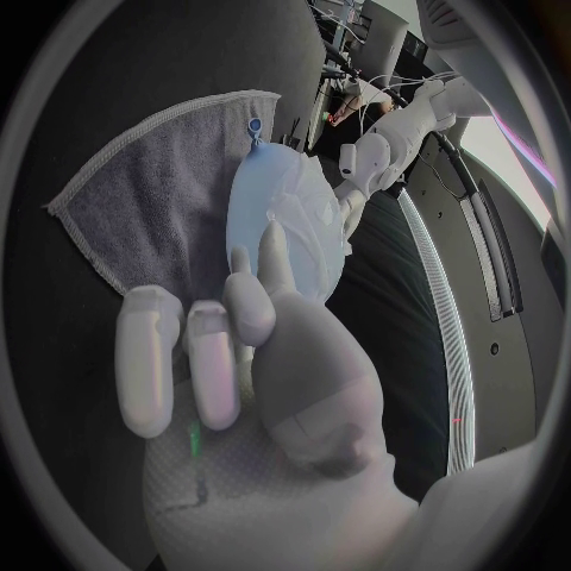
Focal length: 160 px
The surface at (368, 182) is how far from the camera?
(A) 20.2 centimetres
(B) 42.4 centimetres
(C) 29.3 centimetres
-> C
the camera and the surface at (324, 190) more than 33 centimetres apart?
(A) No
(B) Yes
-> A
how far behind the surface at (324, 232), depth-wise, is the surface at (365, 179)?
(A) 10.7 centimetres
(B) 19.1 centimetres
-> A
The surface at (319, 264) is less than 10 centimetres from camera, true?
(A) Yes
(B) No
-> B
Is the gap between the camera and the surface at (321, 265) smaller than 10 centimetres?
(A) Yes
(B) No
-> B
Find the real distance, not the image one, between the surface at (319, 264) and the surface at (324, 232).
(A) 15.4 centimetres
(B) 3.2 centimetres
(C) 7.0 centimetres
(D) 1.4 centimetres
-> B
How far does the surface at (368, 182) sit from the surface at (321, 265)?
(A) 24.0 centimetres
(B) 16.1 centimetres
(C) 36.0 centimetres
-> A
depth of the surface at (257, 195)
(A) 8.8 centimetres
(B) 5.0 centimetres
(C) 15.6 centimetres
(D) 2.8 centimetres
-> C
